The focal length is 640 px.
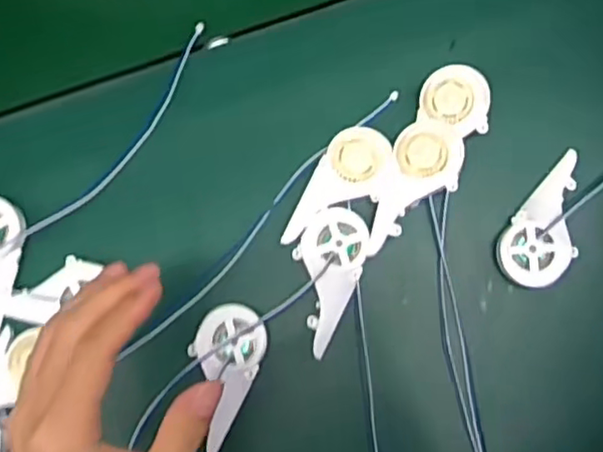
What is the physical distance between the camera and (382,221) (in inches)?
16.11

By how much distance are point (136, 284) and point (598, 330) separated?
298mm

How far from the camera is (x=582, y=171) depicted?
418 mm

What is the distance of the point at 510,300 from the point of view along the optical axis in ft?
1.373

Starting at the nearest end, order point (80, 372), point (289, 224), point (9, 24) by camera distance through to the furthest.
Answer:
point (80, 372) < point (289, 224) < point (9, 24)

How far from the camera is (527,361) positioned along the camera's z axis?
0.416m

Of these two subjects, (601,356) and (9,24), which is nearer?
(601,356)

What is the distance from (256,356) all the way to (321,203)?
0.106m

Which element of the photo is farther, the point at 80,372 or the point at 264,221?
the point at 264,221

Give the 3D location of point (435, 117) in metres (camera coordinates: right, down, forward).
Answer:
(0.088, -0.072, 0.420)

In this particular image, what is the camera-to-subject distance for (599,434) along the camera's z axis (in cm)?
41.0

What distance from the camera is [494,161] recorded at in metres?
0.426

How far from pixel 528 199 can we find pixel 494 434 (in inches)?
6.04

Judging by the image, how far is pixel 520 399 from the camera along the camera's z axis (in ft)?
1.356

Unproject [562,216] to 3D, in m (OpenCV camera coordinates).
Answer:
(0.169, -0.006, 0.409)

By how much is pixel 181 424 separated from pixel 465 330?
21.0 centimetres

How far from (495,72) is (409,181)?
0.106 meters

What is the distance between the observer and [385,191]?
41.3 centimetres

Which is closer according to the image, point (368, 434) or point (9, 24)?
point (368, 434)

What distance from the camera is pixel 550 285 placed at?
417mm

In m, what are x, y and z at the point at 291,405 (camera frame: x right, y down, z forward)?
(-0.007, 0.117, 0.418)

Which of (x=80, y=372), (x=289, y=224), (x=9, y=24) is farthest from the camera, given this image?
(x=9, y=24)

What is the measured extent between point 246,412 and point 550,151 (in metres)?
0.265
